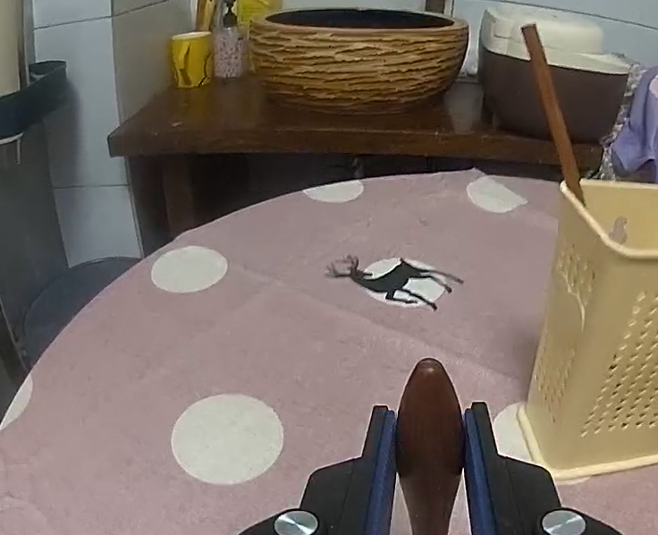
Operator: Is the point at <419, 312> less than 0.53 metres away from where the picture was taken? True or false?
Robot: true
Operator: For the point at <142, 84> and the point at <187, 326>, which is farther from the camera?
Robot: The point at <142, 84>, by depth.
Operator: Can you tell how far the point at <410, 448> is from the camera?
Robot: I'd estimate 0.112 metres.
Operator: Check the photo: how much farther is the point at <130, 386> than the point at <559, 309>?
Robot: Estimated 0.095 metres.
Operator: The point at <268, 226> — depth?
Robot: The camera is 0.531 metres from the point at <268, 226>.
